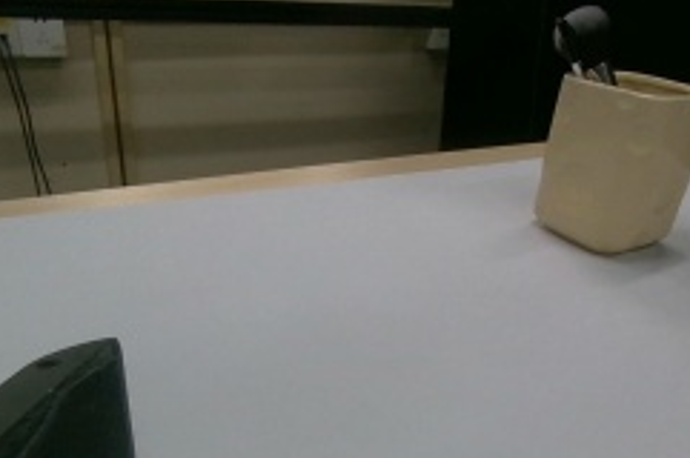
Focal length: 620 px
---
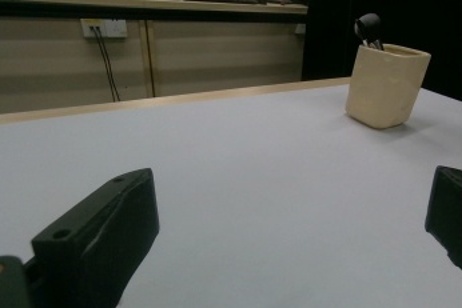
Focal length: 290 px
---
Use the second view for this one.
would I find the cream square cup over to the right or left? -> right
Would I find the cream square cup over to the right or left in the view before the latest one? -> right
